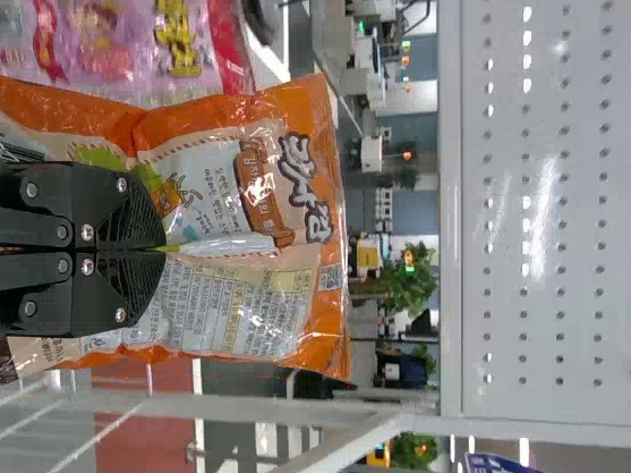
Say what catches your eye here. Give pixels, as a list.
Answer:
- orange bag [253, 221]

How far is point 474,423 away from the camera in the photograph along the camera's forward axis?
1.109ft

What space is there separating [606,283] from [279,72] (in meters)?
2.072

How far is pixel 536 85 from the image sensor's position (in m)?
0.308

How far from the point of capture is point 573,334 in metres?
0.315

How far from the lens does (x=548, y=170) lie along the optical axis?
309 mm

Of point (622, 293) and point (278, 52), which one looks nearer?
point (622, 293)

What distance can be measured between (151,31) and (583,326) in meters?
0.378

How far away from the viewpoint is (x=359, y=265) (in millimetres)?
7099

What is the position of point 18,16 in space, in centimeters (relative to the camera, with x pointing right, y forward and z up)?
(-19.9, 29.9, 14.8)

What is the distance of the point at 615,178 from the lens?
302 millimetres

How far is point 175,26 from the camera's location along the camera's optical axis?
0.335 m

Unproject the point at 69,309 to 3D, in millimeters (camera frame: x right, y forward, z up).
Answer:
(-68, 121, -20)

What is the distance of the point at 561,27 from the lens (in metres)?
0.305

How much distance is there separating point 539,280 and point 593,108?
0.402ft

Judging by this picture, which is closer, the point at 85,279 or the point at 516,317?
the point at 85,279

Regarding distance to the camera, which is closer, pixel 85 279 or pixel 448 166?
pixel 85 279

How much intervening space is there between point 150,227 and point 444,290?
231 millimetres
